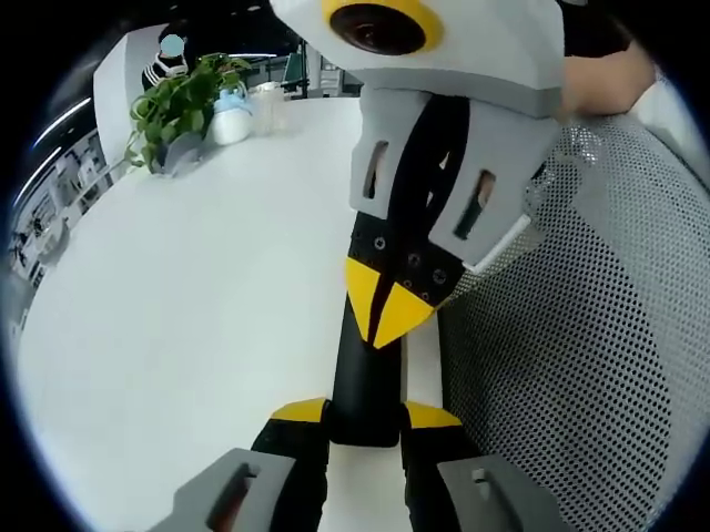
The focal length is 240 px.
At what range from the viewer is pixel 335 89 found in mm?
3461

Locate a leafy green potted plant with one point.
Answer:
[178, 104]

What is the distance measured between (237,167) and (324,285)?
1.011 ft

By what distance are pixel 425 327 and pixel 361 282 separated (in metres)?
0.071

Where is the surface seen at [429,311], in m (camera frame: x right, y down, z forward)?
(0.028, 0.014, 0.099)

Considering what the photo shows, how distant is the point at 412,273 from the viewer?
99 millimetres

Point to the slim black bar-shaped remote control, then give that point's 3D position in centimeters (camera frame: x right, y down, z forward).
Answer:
[366,377], at (0.0, 5.8, 13.2)

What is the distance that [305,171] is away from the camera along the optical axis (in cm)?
30.7

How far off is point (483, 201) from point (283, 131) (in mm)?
559

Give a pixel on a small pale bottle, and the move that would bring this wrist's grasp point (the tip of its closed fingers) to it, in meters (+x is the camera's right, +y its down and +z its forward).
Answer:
(231, 116), offset (-0.331, -0.454, 0.278)

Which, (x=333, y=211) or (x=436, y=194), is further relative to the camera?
(x=333, y=211)

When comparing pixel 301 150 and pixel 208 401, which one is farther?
pixel 301 150

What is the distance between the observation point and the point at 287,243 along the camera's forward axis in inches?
8.37

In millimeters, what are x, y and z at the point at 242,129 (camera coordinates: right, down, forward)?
(-315, -384, 443)

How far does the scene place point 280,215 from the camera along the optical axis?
239 millimetres

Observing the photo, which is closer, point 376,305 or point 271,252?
point 376,305

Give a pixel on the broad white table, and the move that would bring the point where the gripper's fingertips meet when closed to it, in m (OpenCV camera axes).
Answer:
(200,310), offset (-0.139, -0.024, 0.039)

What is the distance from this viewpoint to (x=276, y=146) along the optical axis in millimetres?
385

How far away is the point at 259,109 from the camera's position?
0.411 metres

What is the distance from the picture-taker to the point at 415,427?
0.243 feet

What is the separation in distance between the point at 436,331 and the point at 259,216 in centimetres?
21.7
